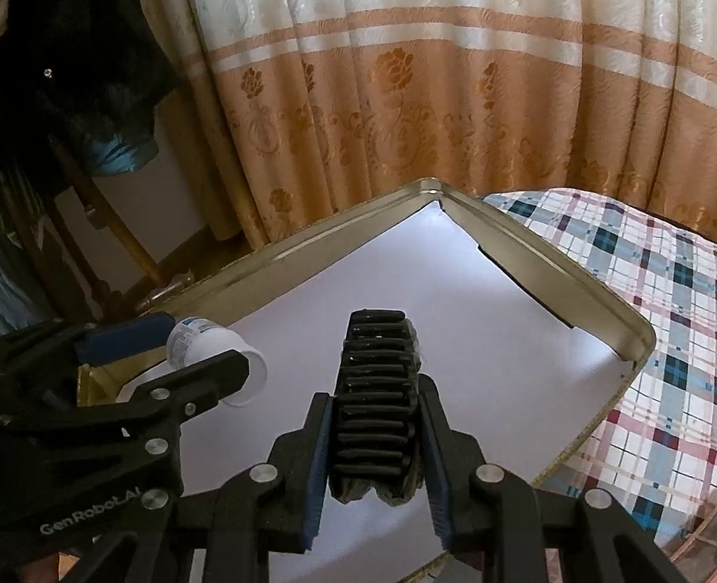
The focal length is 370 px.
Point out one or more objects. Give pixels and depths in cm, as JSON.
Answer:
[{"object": "metal tray", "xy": [565, 267], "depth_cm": 18.9}]

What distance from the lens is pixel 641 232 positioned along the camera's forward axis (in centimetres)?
25.6

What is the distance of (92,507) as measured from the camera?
0.063 meters

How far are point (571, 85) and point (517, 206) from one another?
0.255 m

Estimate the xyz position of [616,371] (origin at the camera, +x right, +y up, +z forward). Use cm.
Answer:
(14.6, -4.4, 16.6)

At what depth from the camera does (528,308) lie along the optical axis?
0.218m

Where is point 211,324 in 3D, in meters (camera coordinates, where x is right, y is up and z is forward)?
(-0.074, -0.016, 0.172)

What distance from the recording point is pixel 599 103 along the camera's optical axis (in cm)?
37.1

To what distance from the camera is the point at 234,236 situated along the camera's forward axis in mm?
1368

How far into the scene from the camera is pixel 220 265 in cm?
127.2

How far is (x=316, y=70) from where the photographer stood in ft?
2.029

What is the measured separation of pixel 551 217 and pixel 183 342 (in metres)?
0.299

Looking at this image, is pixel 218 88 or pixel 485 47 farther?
pixel 218 88

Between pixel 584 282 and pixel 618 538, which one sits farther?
pixel 584 282

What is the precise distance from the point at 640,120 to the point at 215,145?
1.035 m

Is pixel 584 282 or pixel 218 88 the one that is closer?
pixel 584 282

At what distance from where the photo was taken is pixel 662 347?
0.186m

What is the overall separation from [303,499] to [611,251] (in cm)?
30.1
